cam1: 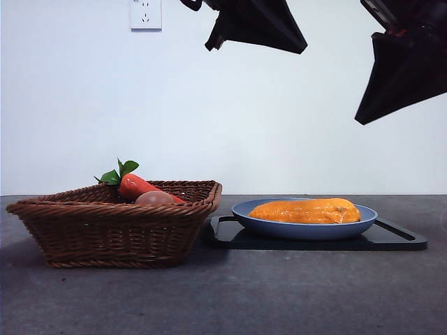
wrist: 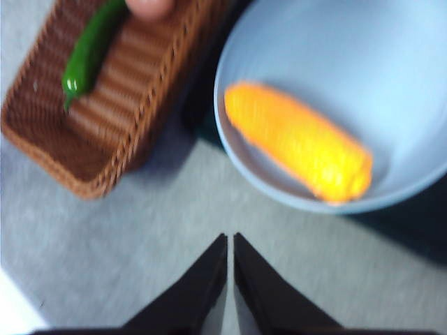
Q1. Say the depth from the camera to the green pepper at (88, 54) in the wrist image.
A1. 13.6 in

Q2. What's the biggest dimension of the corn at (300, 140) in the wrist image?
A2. 5.4 in

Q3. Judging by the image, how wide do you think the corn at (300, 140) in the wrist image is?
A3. 1.9 in

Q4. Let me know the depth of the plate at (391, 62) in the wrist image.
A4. 9.8 in

